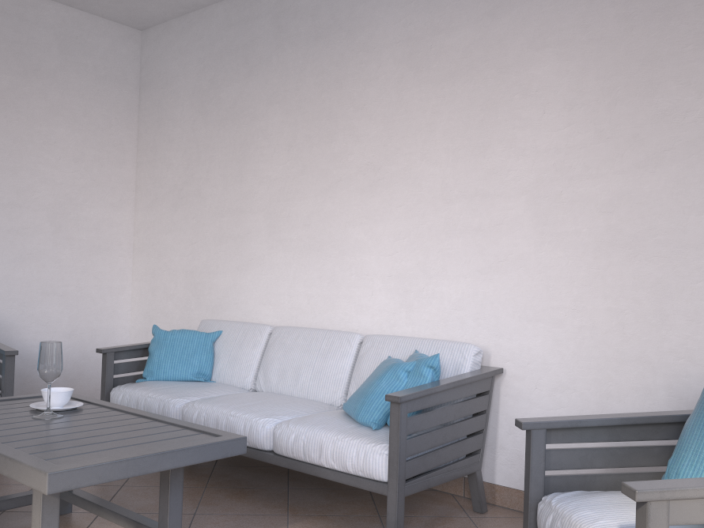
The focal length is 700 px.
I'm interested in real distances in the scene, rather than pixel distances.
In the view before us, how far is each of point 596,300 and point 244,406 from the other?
169 cm

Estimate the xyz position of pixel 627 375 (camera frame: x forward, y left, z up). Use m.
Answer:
(2.92, -1.14, -0.46)

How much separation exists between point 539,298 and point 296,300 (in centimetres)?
154

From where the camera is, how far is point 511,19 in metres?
3.35

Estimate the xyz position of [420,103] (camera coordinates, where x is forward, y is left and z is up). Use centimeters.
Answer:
(366, -35, 84)

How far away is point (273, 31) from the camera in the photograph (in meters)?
4.41

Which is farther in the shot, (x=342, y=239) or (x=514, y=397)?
(x=342, y=239)

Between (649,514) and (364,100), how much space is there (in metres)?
2.87

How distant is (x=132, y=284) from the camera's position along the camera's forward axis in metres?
5.30

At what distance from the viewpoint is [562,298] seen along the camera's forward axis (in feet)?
10.2

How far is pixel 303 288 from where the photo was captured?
13.6 ft

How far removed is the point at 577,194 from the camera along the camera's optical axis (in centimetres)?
310

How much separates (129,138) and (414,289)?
2815 millimetres

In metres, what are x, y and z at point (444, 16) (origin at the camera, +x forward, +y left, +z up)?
(3.59, -0.47, 1.25)

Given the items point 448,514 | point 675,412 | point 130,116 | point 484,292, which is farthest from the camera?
point 130,116

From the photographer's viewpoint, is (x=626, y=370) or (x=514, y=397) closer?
(x=626, y=370)

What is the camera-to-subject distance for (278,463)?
306 cm

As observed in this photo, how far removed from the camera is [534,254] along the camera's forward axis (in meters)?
3.21

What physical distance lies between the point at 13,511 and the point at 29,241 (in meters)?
2.27

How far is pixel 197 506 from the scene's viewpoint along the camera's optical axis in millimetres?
3098

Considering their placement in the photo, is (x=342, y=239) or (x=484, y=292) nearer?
(x=484, y=292)

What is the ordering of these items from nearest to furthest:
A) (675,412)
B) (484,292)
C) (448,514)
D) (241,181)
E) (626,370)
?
(675,412), (626,370), (448,514), (484,292), (241,181)

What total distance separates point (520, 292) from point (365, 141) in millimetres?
1246
